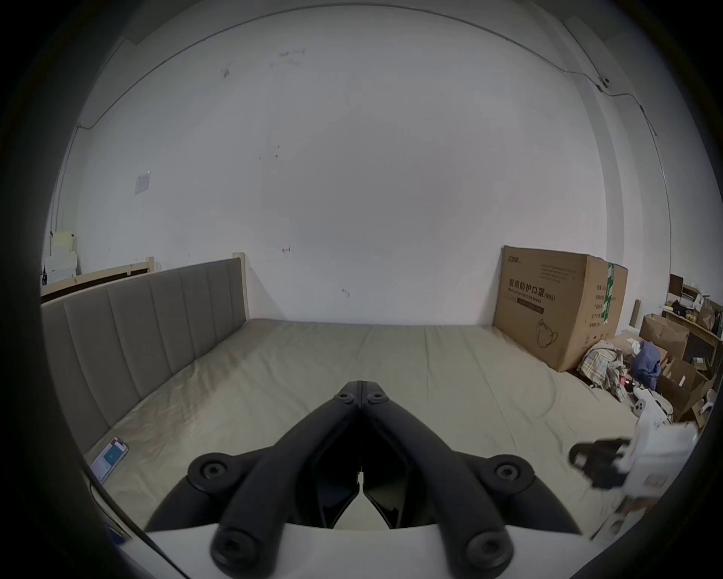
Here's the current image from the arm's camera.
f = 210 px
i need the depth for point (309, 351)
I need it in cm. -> Looks like 82.3cm.
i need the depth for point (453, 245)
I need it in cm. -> Looks like 109.9cm.
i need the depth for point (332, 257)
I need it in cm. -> Looks like 111.3cm.
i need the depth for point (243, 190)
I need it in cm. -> Looks like 102.6cm.
